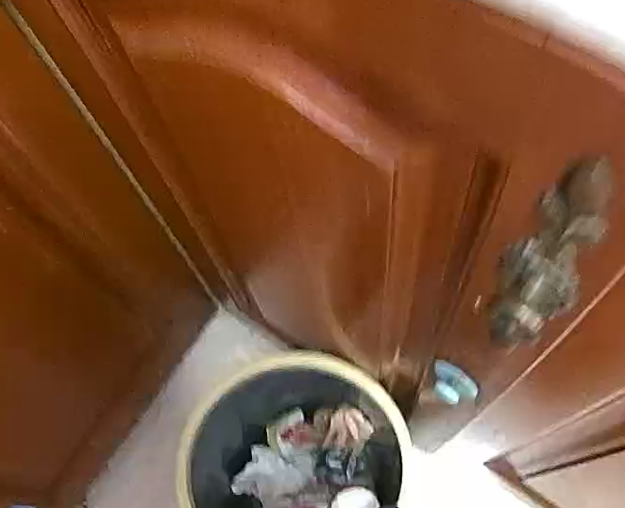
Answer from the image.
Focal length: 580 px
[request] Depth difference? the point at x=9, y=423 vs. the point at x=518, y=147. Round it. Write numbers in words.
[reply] Thirty-three centimetres
